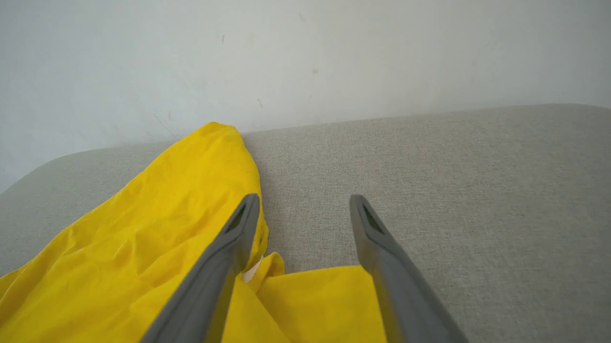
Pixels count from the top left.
From where this photo was taken, how far away is point [419, 282]? -> ~6.5 cm
What depth would a depth sensor at the camera report for point [222, 287]? -> ~7.0 cm
Could you work out the distance between point [568, 211] and point [419, 282]? -> ~21.1 cm
Find which of point [306, 77] and point [235, 233] lies farther from the camera. -> Point [306, 77]
